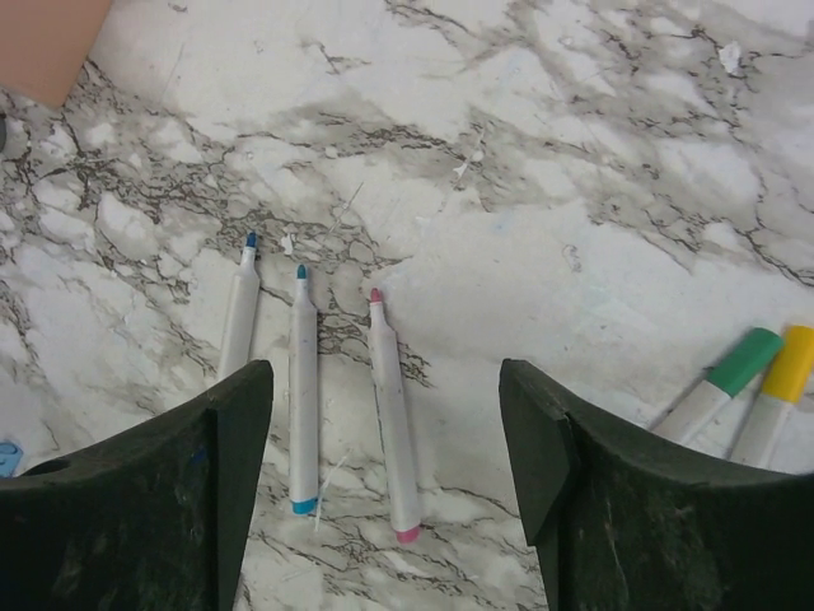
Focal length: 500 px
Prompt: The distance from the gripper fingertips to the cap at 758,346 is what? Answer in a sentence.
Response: The separation between the fingertips and the cap at 758,346 measures 154 millimeters.

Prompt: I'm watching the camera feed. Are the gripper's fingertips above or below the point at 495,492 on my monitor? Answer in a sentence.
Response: The gripper's fingertips appear above the point at 495,492 in the frame.

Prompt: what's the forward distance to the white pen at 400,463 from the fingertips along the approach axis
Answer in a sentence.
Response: The axial distance from the jaws to the white pen at 400,463 is 6 millimeters.

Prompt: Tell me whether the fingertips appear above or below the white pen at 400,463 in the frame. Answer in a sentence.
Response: In the frame, the fingertips are above the white pen at 400,463.

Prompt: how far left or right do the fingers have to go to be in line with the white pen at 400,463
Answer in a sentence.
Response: Compared with the fingertips, the white pen at 400,463 sits off to the side by 3 millimeters right.

